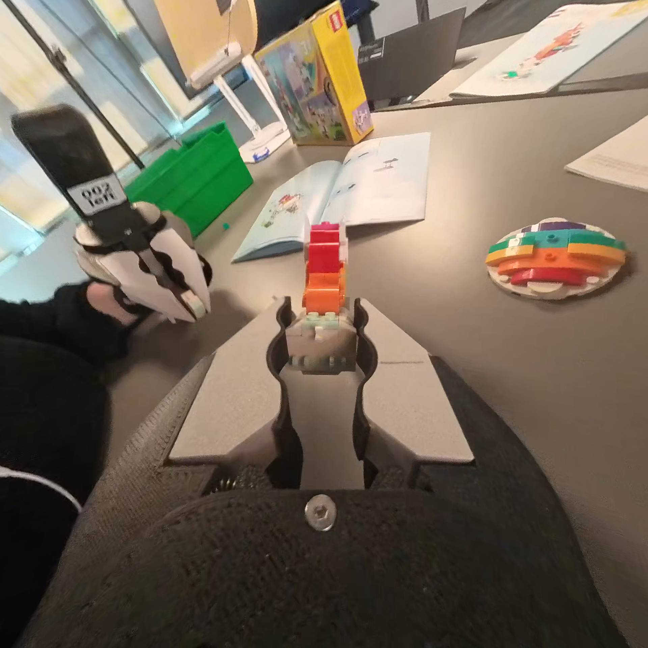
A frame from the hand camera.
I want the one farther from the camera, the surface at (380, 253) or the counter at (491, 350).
the surface at (380, 253)
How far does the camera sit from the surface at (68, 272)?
2454 mm
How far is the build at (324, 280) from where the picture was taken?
132 mm
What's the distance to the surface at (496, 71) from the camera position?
341 mm
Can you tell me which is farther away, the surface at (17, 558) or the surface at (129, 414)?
the surface at (129, 414)
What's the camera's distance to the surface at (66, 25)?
1861 mm
